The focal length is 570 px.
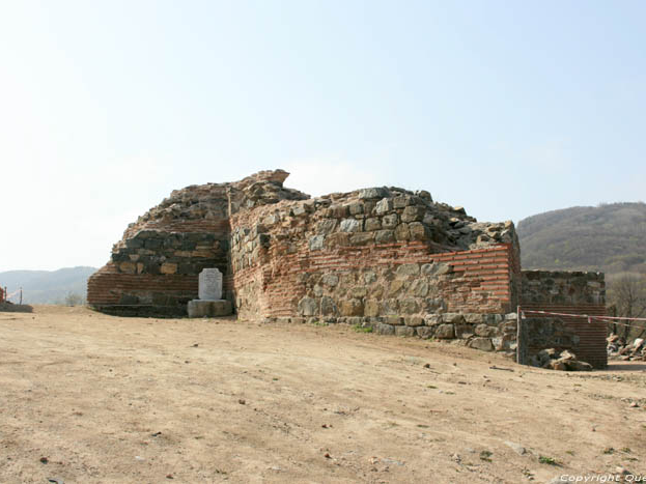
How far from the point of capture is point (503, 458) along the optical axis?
3.74 meters

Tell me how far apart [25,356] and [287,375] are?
2.36 metres

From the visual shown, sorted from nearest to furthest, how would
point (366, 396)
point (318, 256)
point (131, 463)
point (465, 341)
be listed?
point (131, 463)
point (366, 396)
point (465, 341)
point (318, 256)

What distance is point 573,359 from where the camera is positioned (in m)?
8.81

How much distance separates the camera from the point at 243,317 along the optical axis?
1330cm

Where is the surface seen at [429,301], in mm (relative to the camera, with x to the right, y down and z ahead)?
(1711, 948, 9109)

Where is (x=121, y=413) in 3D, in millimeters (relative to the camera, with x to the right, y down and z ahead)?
(-1288, 1096, 3631)

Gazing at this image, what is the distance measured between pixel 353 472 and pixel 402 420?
3.76ft

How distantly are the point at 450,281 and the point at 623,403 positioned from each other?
3649mm

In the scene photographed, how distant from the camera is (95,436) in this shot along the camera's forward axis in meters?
3.17

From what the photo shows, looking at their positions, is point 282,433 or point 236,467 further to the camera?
point 282,433

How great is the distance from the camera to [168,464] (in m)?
2.96

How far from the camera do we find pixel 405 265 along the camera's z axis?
948 centimetres

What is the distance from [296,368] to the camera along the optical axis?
225 inches

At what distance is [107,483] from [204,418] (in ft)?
3.67

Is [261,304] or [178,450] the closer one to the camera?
[178,450]

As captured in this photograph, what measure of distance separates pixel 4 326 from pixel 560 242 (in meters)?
75.4

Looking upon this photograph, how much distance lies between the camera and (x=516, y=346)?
8.11 meters

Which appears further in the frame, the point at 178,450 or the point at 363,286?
the point at 363,286

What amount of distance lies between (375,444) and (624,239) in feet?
256

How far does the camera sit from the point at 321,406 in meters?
4.41

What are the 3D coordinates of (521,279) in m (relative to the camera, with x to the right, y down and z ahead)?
(4.31, 0.81, 12.39)

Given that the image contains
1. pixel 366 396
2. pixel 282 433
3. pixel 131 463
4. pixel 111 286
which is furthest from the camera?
pixel 111 286
